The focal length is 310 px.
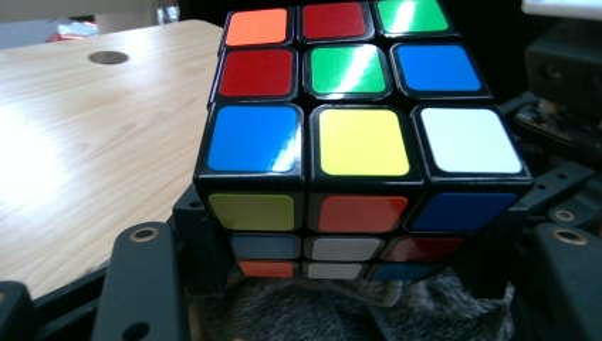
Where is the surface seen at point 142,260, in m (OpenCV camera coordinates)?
(-0.031, 0.018, 0.060)

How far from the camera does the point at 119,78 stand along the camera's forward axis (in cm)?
38.9

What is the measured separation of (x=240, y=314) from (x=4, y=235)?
0.168m

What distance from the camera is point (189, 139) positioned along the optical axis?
0.317 metres

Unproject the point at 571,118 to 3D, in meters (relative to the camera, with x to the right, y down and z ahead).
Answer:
(0.128, -0.025, 0.145)

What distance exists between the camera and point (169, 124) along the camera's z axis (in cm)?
33.3

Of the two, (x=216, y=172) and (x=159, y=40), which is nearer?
(x=216, y=172)

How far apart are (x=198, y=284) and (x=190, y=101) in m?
0.339

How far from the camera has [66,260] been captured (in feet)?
0.648

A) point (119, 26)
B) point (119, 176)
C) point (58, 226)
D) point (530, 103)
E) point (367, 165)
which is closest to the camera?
point (367, 165)

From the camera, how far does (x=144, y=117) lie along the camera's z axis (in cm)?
33.4

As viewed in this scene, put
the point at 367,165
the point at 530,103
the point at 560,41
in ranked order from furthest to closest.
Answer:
the point at 530,103, the point at 560,41, the point at 367,165

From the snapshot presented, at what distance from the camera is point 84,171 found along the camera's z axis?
0.849ft

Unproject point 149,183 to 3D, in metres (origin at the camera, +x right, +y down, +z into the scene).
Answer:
(-0.128, 0.011, 0.261)

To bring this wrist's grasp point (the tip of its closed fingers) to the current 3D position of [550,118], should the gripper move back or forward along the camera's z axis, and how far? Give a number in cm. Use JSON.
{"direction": "forward", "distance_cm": 3.8}

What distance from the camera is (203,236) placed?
2.80 inches

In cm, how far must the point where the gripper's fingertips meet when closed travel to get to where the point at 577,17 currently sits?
12.4

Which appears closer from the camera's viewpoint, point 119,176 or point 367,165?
point 367,165

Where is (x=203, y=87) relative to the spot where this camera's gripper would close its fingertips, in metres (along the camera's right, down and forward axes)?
(-0.140, -0.113, 0.298)

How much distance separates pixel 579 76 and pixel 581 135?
1.02 inches

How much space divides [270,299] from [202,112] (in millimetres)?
247

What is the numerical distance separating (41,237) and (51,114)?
16.5 cm

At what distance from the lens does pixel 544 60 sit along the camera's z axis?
0.140 metres

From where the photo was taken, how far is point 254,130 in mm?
60

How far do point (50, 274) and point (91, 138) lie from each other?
148 mm

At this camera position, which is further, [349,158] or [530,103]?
[530,103]

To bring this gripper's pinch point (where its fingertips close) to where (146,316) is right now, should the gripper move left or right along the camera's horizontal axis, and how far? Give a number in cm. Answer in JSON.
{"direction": "left", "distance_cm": 3.4}
